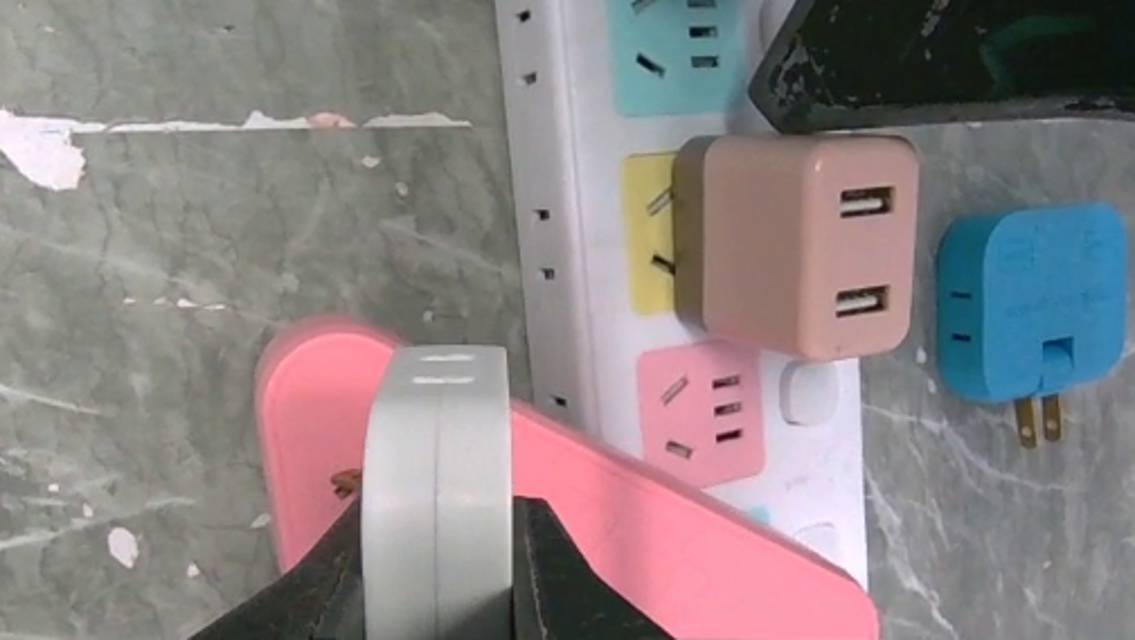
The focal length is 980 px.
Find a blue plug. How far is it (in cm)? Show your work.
Location: (1030, 264)
Opposite edges: (1032, 210), (1032, 445)
Apparent span = 445 − 210 = 235 px
Actual span ≈ 7.1 cm
Depth = focal length × actual span ÷ apparent span = 980 × 7.1 ÷ 235 = 29.6 cm
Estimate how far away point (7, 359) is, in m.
0.189
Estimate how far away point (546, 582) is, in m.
0.106
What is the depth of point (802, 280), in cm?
17.4
